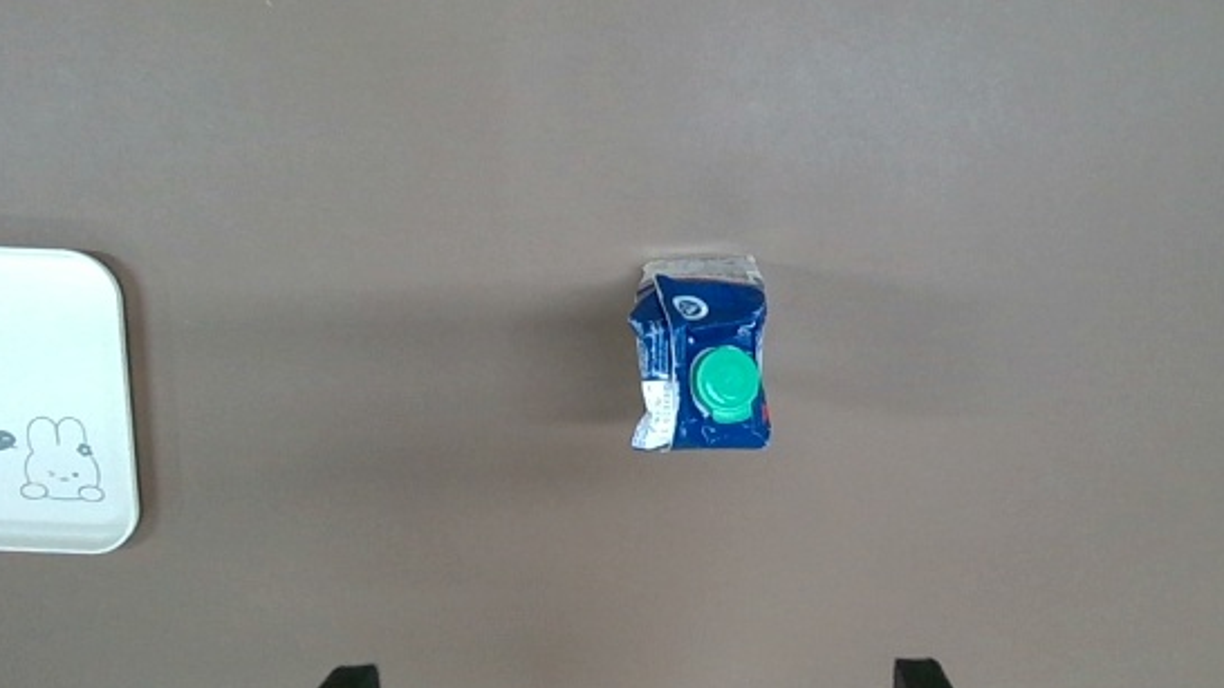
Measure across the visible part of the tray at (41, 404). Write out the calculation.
True size ≈ 22.2 cm
Edges: (58, 249), (58, 552)
Size in pixels = 552 - 249 = 303 px
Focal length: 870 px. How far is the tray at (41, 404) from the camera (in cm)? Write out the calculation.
Distance from the camera = focal length · true size / size in pixels = 870 · 22.2 / 303 = 63.7 cm
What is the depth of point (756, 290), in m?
0.428
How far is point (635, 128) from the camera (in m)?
0.574
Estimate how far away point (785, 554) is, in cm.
63.3
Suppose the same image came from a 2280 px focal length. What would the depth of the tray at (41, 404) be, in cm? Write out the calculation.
Distance from the camera = focal length · true size / size in pixels = 2280 · 22.2 / 303 = 167.0 cm
